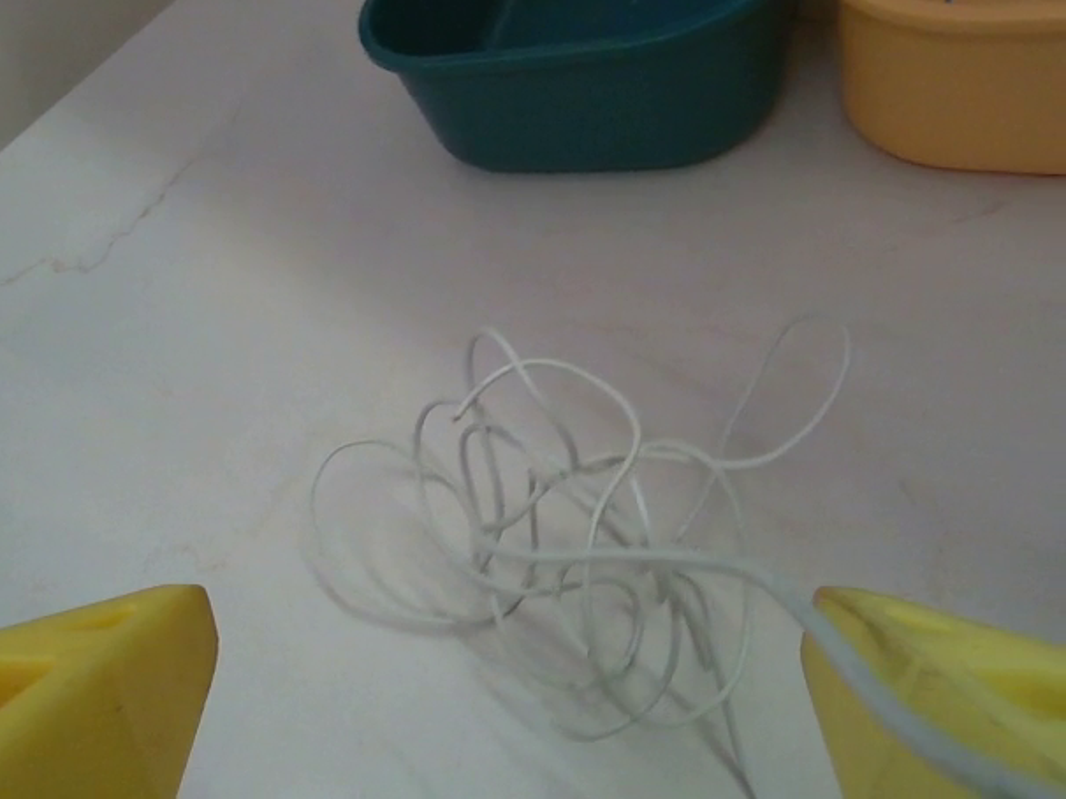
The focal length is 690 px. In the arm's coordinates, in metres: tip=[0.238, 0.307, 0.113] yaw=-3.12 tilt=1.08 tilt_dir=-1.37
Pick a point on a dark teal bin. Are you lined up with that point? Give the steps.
Dark teal bin: at (540, 60)
Spot straight below the gripper: (633, 716)
Error right in the picture ≈ 0.001 m
Error up in the picture ≈ 0.179 m
Picture right, in the arm's axes = (cos(yaw), sin(yaw)) = (cos(-3.12), sin(-3.12)) = (-1.000, -0.022)
Picture up, in the arm's axes = (-sin(yaw), cos(yaw)) = (0.022, -1.000)
Move = error right × picture right + error up × picture up = 0.001 × (-1.000, -0.022) + 0.179 × (0.022, -1.000) = (0.003, -0.179) m
Goal = tip + move = (0.238, 0.307) + (0.003, -0.179) = (0.241, 0.128) m
Distance to move = √(0.003² + (-0.179)²) = 0.179 m
Lined up (within 0.02 m)? 0.179 ≥ 0.02, so no
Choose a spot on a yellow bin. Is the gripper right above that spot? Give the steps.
Yellow bin: at (954, 85)
Spot straight below the gripper: (633, 716)
Error right in the picture ≈ 0.110 m
Error up in the picture ≈ 0.146 m
Picture right, in the arm's axes = (cos(yaw), sin(yaw)) = (cos(-3.12), sin(-3.12)) = (-1.000, -0.022)
Picture up, in the arm's axes = (-sin(yaw), cos(yaw)) = (0.022, -1.000)
Move = error right × picture right + error up × picture up = 0.110 × (-1.000, -0.022) + 0.146 × (0.022, -1.000) = (-0.107, -0.148) m
Goal = tip + move = (0.238, 0.307) + (-0.107, -0.148) = (0.131, 0.159) m
Distance to move = √((-0.107)² + (-0.148)²) = 0.183 m
Lined up (within 0.02 m)? 0.183 ≥ 0.02, so no
